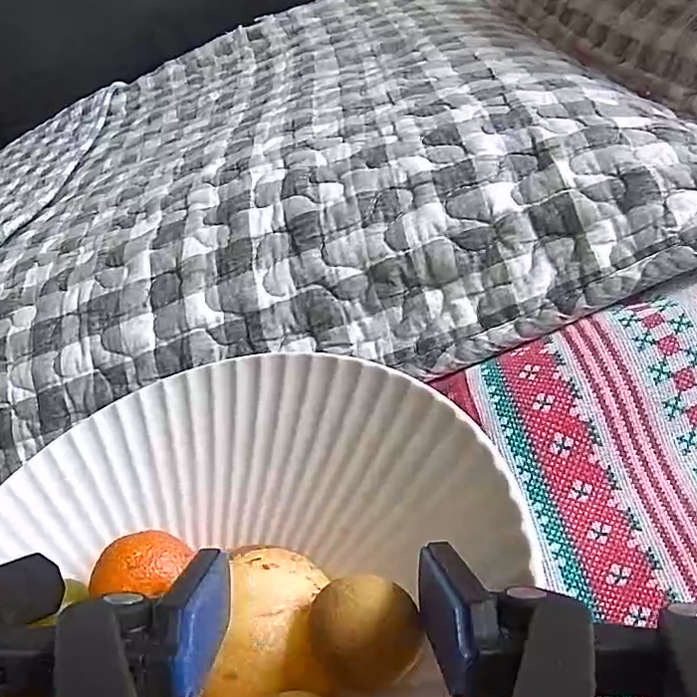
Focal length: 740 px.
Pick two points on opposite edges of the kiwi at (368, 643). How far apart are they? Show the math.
Physical size ≈ 2.6 cm
Opposite edges: (352, 574), (379, 689)
Apparent size = √((379 - 352)² + (689 - 574)²) = 118 px
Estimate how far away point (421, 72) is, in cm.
35.6
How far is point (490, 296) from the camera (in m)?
0.240
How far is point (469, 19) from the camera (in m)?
0.460
